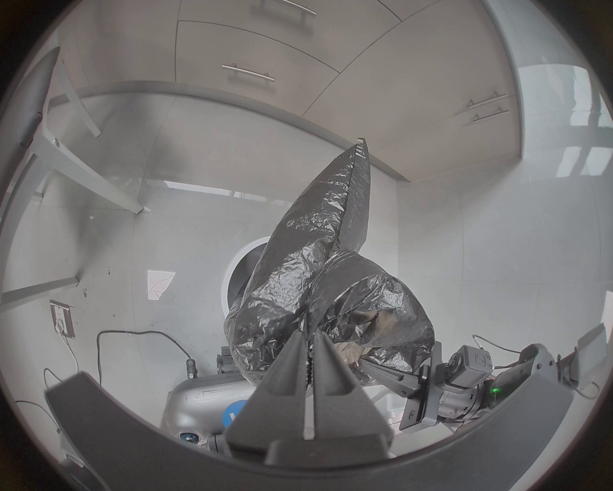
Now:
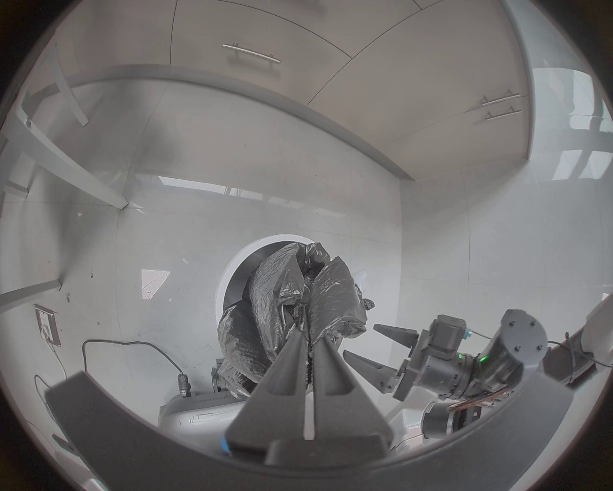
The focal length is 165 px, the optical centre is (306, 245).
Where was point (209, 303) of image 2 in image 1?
[216, 296]
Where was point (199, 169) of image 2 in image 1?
[206, 176]
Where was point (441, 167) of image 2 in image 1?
[435, 168]
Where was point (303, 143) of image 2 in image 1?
[301, 149]
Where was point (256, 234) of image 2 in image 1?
[258, 234]
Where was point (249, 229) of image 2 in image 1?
[252, 229]
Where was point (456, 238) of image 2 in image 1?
[451, 237]
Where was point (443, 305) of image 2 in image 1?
[441, 303]
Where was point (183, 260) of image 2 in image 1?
[193, 257]
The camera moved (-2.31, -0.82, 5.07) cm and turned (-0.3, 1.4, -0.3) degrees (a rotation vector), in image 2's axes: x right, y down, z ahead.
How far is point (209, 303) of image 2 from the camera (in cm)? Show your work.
In image 1: (216, 296)
Lens distortion: too large to triangulate
Depth by eye ≈ 40.3 cm
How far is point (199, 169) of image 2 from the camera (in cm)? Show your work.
In image 1: (206, 176)
Lens distortion: too large to triangulate
Depth by eye ≈ 39.2 cm
